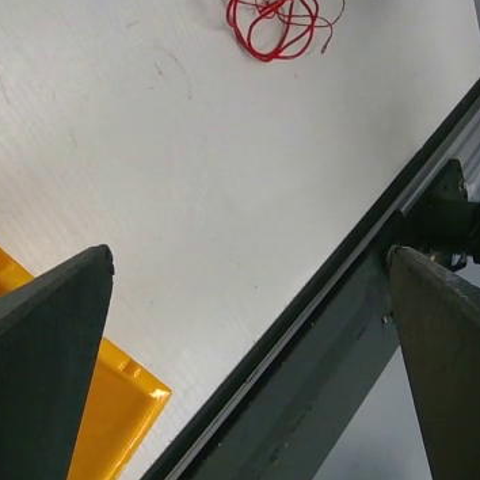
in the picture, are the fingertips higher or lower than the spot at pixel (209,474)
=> Higher.
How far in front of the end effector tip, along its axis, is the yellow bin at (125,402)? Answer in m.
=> 0.011 m.
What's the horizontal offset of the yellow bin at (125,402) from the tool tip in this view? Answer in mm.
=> Left: 66 mm.
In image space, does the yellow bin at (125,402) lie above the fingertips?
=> No.
